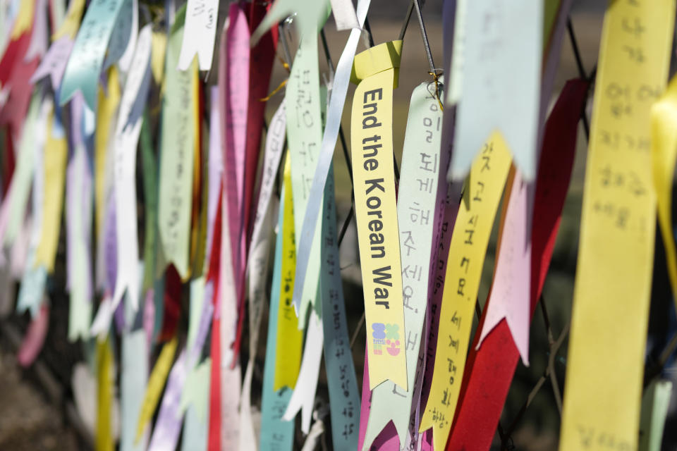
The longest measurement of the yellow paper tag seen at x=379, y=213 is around 11.0 inches.
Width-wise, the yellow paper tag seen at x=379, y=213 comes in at 1.3 inches.
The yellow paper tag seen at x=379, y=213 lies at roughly 28.6 inches from the camera.
